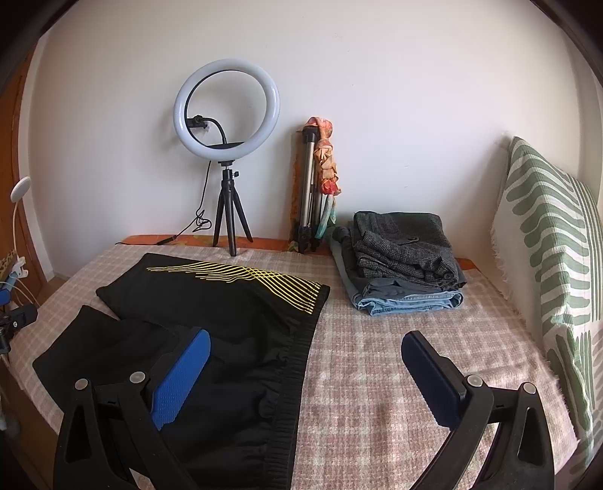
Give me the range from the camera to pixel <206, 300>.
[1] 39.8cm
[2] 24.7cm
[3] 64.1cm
1
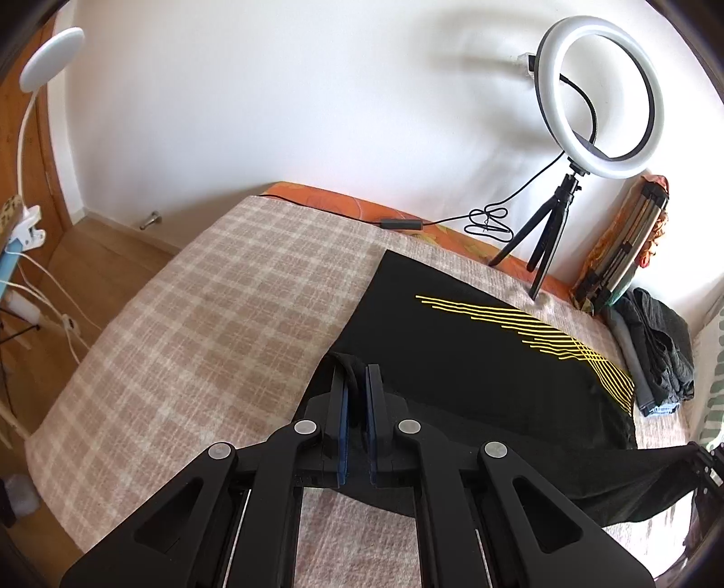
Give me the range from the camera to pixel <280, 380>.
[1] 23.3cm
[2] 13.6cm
1
